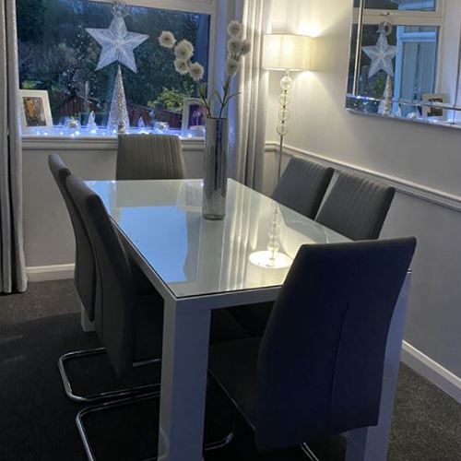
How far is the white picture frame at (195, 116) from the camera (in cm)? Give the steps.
Edges: (186, 97), (186, 131)
Physical size ≈ 24.0 cm
Size in pixels = 131 − 97 = 34 px
Focal length ≈ 610 px
Distance = focal length × physical size / size in pixels = 610 × 24.0 / 34 = 430.6 cm
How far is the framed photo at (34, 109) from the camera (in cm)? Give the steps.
Edges: (36, 89), (36, 127)
Physical size ≈ 24.1 cm
Size in pixels = 127 − 89 = 38 px
Distance = focal length × physical size / size in pixels = 610 × 24.1 / 38 = 386.9 cm
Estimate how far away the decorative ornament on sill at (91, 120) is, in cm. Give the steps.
Edges: (90, 111), (95, 133)
Physical size ≈ 14.9 cm
Size in pixels = √((95 − 90)² + (133 − 111)²) = 23 px
Distance = focal length × physical size / size in pixels = 610 × 14.9 / 23 = 395.2 cm
